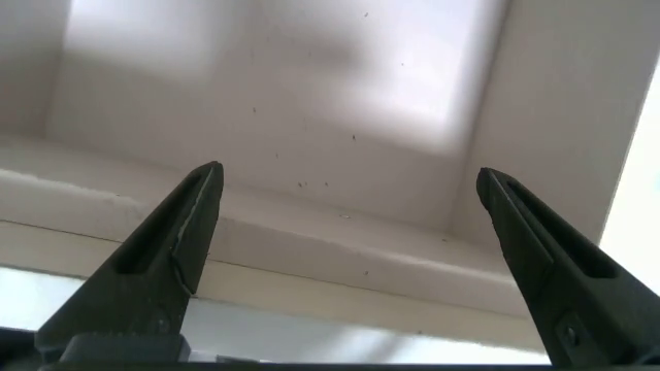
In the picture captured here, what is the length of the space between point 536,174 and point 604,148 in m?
0.043

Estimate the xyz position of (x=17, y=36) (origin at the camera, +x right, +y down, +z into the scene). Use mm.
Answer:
(-190, -90, 202)

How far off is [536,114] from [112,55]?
0.302m

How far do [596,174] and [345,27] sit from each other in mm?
196

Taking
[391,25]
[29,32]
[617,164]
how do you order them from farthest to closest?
1. [391,25]
2. [29,32]
3. [617,164]

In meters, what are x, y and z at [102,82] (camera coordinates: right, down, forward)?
(-0.166, -0.074, 0.242)

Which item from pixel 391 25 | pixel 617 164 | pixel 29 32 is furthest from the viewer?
pixel 391 25

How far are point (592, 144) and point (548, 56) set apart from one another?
8.1 cm

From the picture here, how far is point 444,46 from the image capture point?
28.0 centimetres

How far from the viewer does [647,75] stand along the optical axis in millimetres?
163

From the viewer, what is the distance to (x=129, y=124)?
24.8cm

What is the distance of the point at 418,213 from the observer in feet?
0.948

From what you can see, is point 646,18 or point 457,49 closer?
point 646,18

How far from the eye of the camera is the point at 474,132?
28.7 centimetres

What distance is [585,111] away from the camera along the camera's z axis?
190mm

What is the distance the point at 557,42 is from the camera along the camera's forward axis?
0.728ft

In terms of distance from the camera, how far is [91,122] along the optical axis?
0.245 metres

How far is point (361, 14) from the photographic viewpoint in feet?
0.869

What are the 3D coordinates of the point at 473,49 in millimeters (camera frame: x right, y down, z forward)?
(123, -115, 283)

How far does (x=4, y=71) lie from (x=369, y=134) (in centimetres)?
24.3

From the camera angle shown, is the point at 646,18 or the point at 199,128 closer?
the point at 646,18

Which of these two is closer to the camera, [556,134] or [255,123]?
[556,134]

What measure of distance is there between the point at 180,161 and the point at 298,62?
4.68 inches
